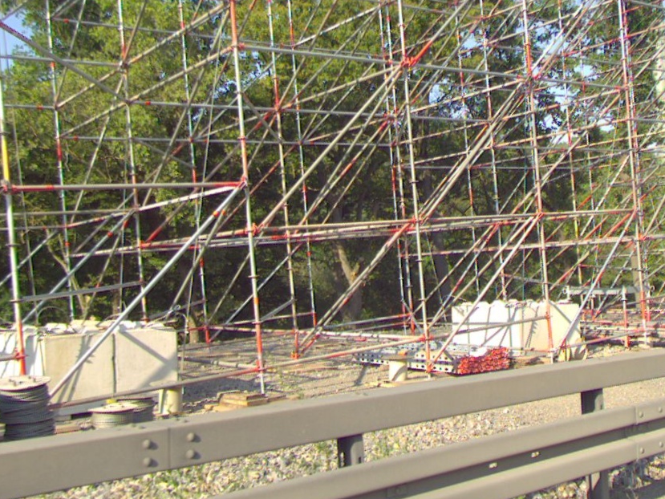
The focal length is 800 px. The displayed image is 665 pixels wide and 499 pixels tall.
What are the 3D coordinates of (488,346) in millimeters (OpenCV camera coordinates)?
(2686, 1619, 13639)

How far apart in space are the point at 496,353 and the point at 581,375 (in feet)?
4.10

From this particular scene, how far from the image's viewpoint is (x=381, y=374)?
37.5 feet

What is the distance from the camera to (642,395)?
8.88 m

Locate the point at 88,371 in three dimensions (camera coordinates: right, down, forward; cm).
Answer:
(-264, 128, 864)

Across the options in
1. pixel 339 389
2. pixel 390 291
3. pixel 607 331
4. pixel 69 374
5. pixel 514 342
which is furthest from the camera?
pixel 390 291

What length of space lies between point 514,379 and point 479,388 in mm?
1230

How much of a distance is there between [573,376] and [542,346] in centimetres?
271

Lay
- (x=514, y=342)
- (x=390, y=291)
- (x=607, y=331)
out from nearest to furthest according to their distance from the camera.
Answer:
1. (x=514, y=342)
2. (x=607, y=331)
3. (x=390, y=291)

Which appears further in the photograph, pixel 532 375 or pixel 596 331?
pixel 596 331

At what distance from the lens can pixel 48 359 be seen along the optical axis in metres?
8.38

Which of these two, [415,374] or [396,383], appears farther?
[415,374]

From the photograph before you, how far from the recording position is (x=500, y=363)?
11.6 m

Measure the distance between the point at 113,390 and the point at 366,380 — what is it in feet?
11.6

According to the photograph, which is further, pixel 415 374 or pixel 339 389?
pixel 415 374

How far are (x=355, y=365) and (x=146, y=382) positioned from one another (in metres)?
4.58

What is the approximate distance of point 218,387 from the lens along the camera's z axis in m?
10.4

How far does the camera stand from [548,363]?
11.8 m

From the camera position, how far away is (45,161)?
94.0 feet

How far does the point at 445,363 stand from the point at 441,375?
100 centimetres

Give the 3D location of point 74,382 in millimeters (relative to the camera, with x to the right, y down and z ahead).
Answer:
(-2762, 1372, 8525)

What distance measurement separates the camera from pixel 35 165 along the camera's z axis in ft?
86.7

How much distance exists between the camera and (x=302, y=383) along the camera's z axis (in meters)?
10.6
